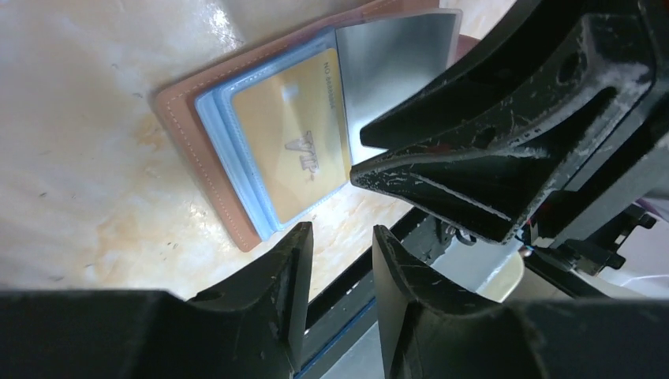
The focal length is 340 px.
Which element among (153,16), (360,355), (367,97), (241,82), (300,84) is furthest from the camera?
(360,355)

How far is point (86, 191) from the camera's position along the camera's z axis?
0.128 m

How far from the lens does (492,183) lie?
0.145m

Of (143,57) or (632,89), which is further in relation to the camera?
(143,57)

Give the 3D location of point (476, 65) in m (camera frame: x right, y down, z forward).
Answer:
(0.055, -0.050, 0.136)

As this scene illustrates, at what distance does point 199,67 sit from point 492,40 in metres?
0.116

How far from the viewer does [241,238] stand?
0.197 metres

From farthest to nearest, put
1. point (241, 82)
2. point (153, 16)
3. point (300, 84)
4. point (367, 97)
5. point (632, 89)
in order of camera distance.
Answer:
point (367, 97)
point (300, 84)
point (241, 82)
point (153, 16)
point (632, 89)

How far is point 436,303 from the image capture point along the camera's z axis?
2.63 inches

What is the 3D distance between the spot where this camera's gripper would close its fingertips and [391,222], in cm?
17.9

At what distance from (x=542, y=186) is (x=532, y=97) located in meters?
0.033

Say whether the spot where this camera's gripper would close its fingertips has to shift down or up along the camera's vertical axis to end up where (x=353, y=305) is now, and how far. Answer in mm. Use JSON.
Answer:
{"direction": "down", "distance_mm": 104}

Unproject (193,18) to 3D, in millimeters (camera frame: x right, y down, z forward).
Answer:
(-53, -61, 121)

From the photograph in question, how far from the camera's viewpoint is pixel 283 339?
0.079 metres

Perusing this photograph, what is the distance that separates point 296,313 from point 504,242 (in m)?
0.106

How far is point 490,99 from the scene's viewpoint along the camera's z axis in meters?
0.147

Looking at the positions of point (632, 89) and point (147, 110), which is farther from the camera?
point (147, 110)

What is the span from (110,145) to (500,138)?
138 millimetres

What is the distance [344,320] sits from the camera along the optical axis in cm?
36.6

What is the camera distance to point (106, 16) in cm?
10.5

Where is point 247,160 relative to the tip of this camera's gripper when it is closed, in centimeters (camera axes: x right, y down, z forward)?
(-4.4, -3.3, 1.3)

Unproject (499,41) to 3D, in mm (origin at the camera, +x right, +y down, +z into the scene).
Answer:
(61, -56, 128)

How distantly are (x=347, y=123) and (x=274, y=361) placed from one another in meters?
0.146

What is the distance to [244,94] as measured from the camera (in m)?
0.142

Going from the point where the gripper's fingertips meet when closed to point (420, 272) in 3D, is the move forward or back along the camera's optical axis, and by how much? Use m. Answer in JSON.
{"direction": "back", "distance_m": 0.058}

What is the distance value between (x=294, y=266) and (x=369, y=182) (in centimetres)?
8.3

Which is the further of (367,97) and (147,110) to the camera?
(367,97)
